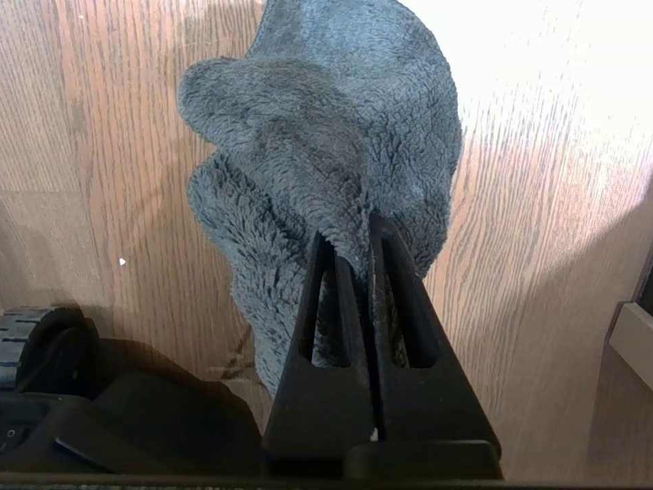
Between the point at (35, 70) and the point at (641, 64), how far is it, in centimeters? 59.1
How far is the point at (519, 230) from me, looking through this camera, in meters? 0.493
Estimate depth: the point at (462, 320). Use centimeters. 54.2
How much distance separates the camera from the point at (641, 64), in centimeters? 42.6
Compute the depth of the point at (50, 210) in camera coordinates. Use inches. 19.3
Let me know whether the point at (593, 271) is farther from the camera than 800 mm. no
